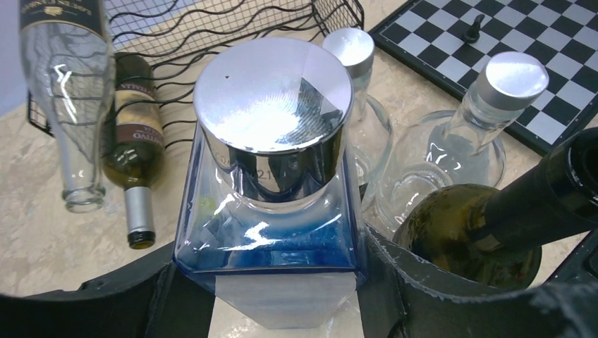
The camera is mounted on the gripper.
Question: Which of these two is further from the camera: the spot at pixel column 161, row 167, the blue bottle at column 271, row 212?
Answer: The spot at pixel column 161, row 167

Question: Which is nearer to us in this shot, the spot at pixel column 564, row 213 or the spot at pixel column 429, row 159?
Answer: The spot at pixel column 564, row 213

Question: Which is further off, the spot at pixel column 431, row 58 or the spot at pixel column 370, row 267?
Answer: The spot at pixel column 431, row 58

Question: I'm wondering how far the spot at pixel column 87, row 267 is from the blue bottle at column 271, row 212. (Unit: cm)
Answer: 42.5 centimetres

